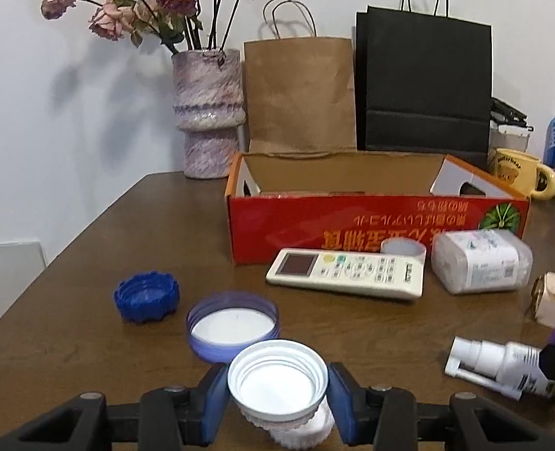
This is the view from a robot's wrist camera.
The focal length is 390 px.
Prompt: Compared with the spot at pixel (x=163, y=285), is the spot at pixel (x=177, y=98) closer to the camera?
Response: No.

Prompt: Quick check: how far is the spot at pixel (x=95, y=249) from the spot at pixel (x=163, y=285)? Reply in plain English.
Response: As the crow flies, the spot at pixel (x=95, y=249) to the spot at pixel (x=163, y=285) is 0.179 metres.

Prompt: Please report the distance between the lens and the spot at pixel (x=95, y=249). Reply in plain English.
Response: Relative to the camera, the spot at pixel (x=95, y=249) sits at a depth of 0.429 metres.

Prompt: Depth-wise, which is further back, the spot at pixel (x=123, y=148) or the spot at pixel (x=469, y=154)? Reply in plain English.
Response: Of the two, the spot at pixel (x=123, y=148) and the spot at pixel (x=469, y=154), the farther is the spot at pixel (x=123, y=148).

